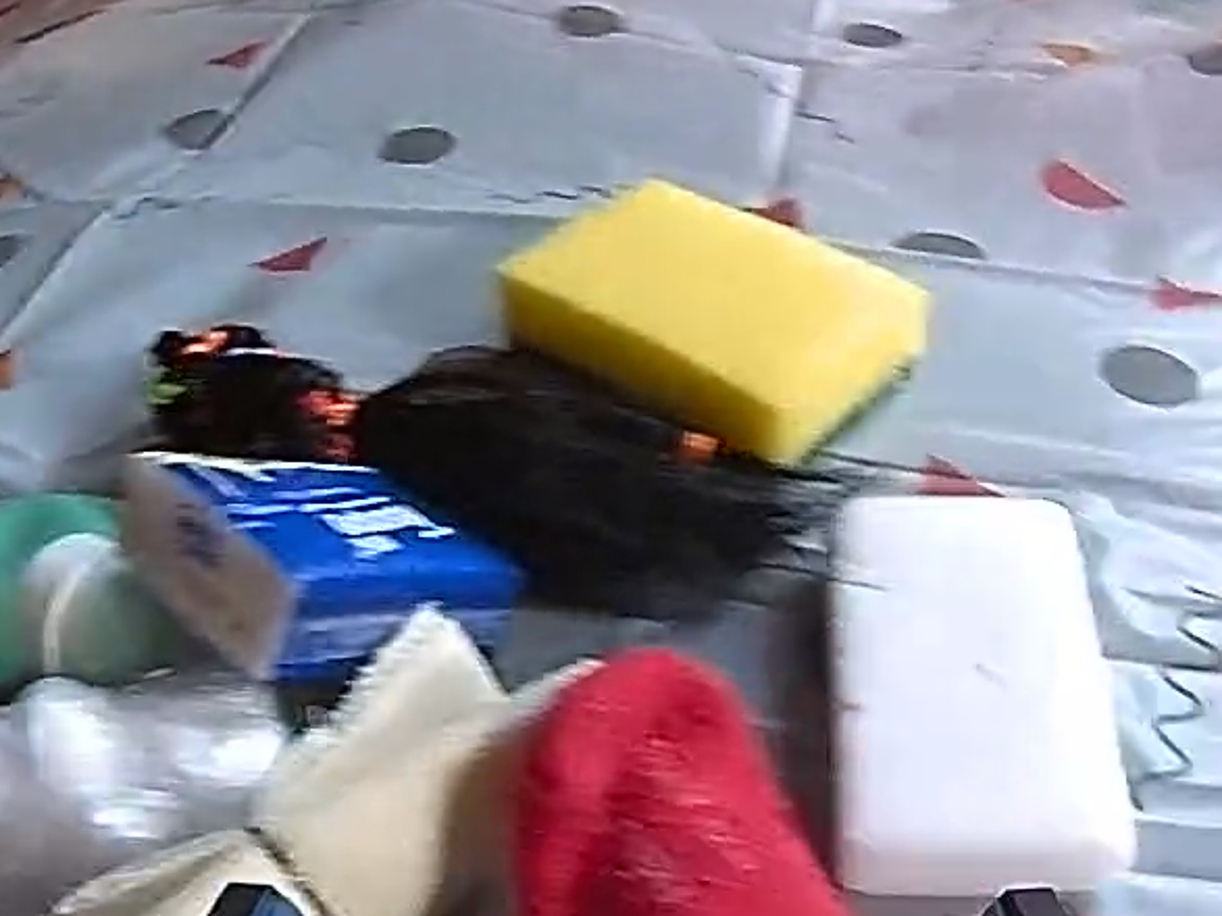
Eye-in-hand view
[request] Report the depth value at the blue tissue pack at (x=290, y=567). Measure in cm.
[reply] 22.4 cm.
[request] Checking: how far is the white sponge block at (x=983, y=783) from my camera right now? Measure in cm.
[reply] 23.7 cm.
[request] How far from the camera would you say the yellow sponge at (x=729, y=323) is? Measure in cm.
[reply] 32.9 cm.
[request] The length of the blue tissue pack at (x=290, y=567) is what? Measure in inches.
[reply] 3.2 in.
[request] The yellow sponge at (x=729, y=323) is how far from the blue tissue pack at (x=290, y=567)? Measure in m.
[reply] 0.150 m.
